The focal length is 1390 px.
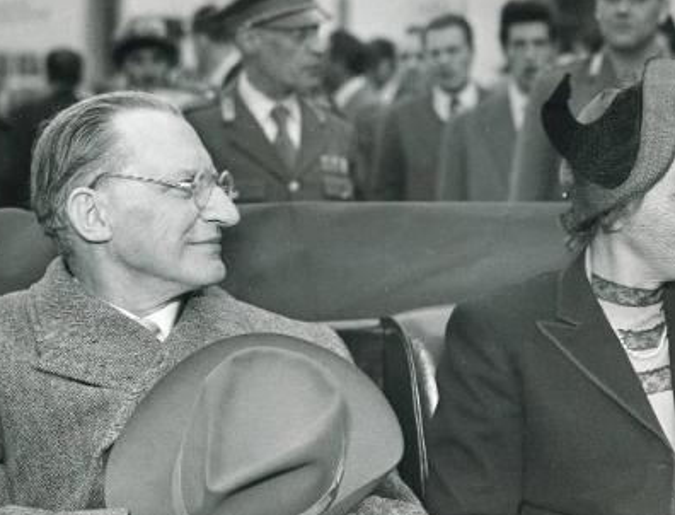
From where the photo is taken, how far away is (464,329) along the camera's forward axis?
110 inches

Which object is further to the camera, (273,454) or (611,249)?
(611,249)

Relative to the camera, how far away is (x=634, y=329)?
113 inches

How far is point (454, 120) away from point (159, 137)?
136 inches

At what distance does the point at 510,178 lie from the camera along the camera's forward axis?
222 inches

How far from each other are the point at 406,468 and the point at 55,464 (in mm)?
781

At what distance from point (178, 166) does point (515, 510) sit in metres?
0.94

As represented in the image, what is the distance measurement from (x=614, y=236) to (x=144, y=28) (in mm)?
4681

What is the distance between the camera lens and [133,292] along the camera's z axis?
276 cm

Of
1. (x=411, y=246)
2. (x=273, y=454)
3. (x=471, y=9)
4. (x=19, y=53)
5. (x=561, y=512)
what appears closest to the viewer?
(x=273, y=454)

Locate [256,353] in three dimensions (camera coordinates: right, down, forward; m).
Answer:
(-0.14, 0.16, 2.37)

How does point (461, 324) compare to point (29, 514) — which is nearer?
point (29, 514)

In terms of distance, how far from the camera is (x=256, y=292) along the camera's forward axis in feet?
10.8

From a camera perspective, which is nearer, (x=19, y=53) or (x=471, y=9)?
(x=471, y=9)

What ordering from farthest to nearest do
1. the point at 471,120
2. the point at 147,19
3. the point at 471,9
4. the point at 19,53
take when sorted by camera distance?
the point at 19,53
the point at 471,9
the point at 147,19
the point at 471,120

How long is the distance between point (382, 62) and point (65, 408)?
833 cm

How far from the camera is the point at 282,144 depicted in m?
4.92

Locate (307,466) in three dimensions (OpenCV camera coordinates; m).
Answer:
(-0.05, 0.34, 2.25)

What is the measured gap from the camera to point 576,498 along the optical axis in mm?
2726

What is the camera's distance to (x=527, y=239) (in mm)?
3479

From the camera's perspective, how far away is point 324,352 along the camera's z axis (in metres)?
2.46

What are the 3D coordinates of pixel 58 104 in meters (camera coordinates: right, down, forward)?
(-1.34, -0.74, 6.77)

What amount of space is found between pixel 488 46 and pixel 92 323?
7961 millimetres
